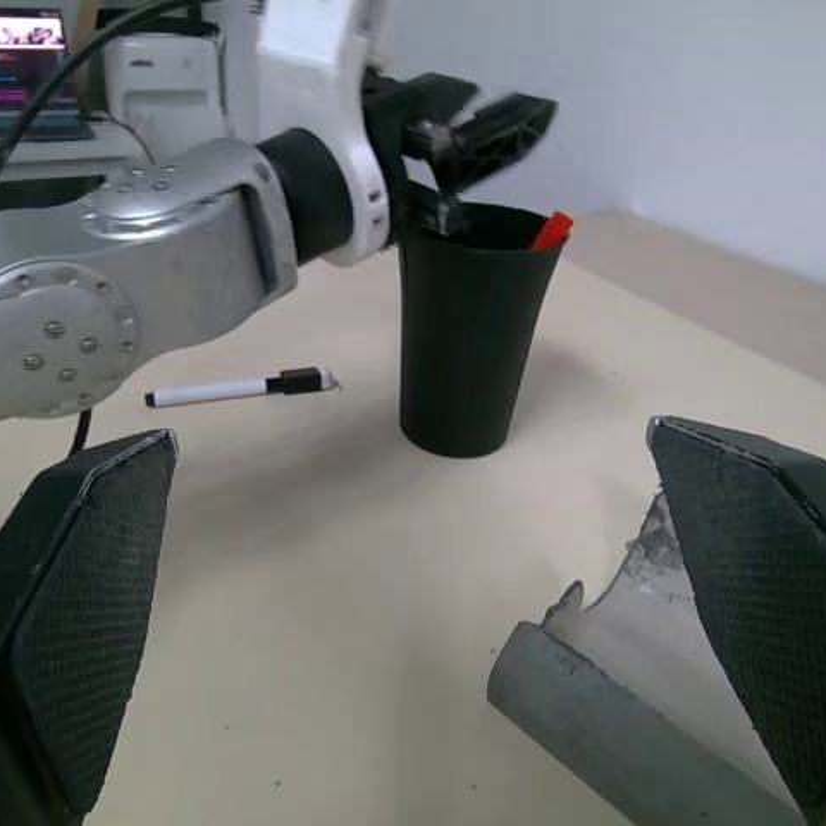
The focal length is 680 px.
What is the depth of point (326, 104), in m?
0.225
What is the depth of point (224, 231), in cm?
21.3
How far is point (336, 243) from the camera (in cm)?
24.9
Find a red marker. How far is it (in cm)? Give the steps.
Pixel: (551, 229)
Opposite edges: (537, 248), (569, 217)
Span in pixels = √((569 - 537)² + (248 - 217)²) = 45 px
Physical span ≈ 1.9 cm
Depth = focal length · physical span / span in pixels = 680 · 1.9 / 45 = 28.7 cm
